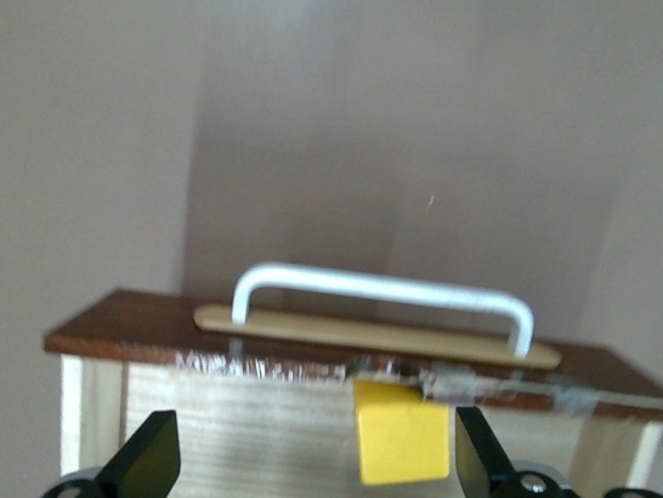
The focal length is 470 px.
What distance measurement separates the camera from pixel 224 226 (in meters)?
0.39

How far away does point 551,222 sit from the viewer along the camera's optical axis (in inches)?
15.52

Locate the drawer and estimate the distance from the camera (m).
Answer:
(322, 457), 0.308 m

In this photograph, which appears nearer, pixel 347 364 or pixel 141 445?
pixel 141 445

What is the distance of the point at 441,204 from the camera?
15.33 inches

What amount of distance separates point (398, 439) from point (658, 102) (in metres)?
0.34

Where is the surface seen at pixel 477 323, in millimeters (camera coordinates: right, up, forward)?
(129, -66, 408)

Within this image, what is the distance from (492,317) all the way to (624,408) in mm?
180

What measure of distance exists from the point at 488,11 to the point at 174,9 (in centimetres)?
23.5

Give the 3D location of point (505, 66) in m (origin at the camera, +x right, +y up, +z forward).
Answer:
(0.136, 0.143, 0.359)

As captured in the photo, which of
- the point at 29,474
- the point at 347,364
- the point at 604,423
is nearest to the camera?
the point at 347,364

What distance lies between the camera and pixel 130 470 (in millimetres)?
118

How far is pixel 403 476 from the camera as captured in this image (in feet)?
0.83

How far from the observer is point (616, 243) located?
1.311ft

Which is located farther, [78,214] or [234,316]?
[78,214]

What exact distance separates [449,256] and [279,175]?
6.27 inches

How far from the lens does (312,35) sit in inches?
13.92

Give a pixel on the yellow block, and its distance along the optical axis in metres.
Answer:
(402,439), 0.246 metres

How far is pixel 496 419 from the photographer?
0.30m
